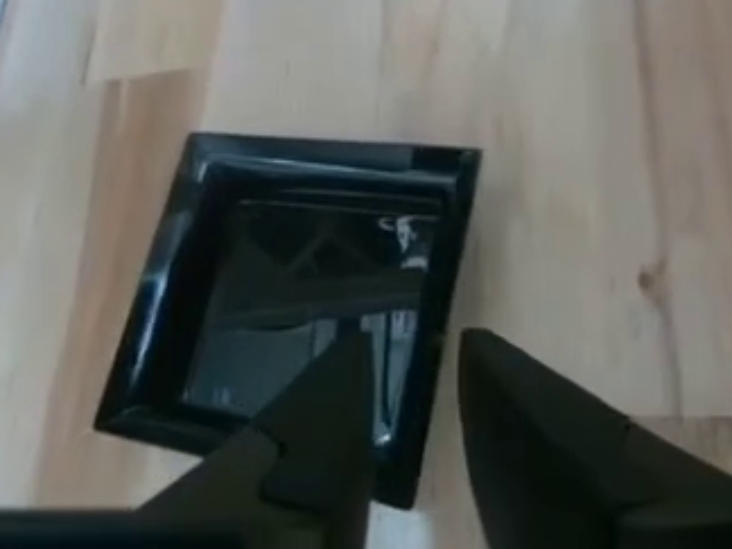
Input: Give a pixel on a square black plate, and its distance along the optical axis in millimetres.
Output: (292, 306), 137 mm
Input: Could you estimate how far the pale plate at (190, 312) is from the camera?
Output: I can't see the pale plate here.
